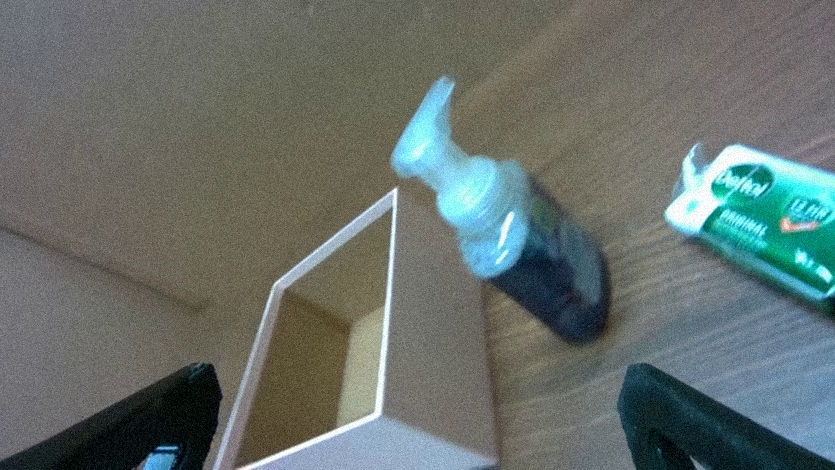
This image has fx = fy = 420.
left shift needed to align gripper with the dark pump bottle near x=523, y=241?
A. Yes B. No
B
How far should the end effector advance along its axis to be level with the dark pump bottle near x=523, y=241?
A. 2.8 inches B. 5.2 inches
B
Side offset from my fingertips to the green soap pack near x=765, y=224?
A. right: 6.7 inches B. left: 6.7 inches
A
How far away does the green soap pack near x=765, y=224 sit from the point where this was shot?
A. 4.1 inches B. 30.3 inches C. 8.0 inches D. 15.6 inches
C
